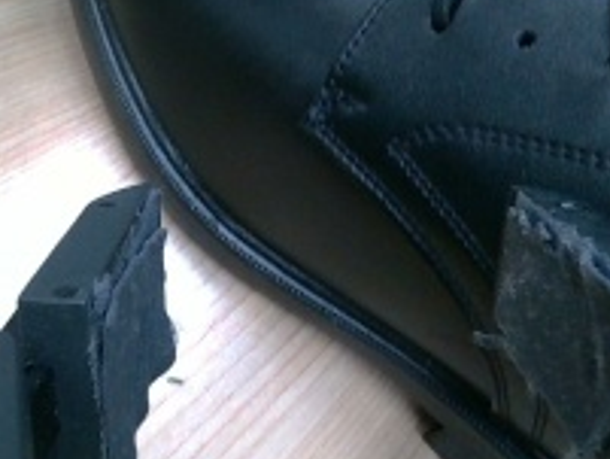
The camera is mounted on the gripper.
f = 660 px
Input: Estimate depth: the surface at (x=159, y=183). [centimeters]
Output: Looks like 18.6 centimeters.
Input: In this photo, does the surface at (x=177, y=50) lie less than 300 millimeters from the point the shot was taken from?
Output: Yes.
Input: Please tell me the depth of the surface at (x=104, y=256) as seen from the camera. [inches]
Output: That's 3.2 inches.
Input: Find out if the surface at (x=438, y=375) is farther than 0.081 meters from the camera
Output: Yes.
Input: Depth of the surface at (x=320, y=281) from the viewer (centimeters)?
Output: Roughly 16.4 centimeters.
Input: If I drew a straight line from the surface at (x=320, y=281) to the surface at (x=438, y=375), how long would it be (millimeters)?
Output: My estimate is 36 millimeters.
